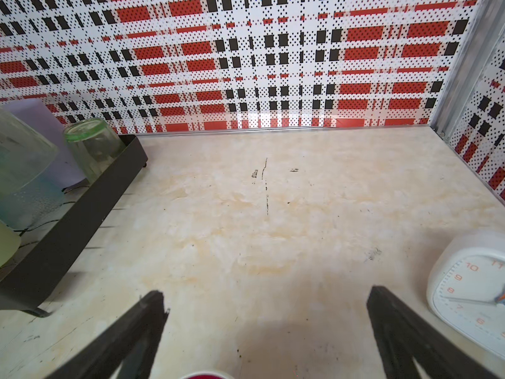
Forward distance along the tool axis, fingertips to the white square clock @ (497, 280)? A rough figure will do. Tell me briefly.
Answer: 66 millimetres forward.
Operator question: is the white square clock @ (497, 280) to the gripper's left in this view? Answer yes or no.
Answer: No
